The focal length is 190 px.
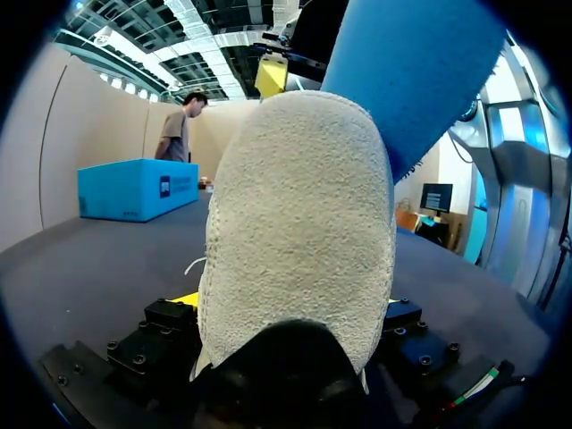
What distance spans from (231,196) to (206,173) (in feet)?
8.833

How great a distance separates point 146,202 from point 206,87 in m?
6.247

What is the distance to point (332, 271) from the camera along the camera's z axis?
4.8 cm

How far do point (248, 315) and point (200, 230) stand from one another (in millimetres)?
323

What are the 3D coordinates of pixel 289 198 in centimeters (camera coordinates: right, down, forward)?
(0.1, -0.5, 5.1)

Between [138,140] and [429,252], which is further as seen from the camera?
[138,140]

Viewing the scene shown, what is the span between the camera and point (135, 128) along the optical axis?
154.2 centimetres

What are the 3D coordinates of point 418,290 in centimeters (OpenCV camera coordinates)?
(15.2, 8.0, 16.3)

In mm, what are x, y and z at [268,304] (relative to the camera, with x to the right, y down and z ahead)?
(-4, 23, 48)

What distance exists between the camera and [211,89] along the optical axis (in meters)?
4.681

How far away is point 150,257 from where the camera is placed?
0.197m

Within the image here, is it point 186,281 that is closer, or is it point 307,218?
point 307,218

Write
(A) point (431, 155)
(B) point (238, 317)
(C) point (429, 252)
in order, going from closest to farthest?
(B) point (238, 317), (C) point (429, 252), (A) point (431, 155)

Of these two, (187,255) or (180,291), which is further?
(187,255)

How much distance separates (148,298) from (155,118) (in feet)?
8.565

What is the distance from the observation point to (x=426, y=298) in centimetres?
14.4

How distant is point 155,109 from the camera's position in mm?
1702

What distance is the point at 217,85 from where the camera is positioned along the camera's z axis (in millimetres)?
4524

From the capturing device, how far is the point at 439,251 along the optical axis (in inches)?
10.94

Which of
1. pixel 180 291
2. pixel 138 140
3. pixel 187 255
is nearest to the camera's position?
pixel 180 291

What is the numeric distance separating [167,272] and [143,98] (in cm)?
257.4

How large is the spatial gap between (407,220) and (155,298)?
1880 millimetres

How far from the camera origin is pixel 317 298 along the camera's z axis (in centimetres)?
4.8
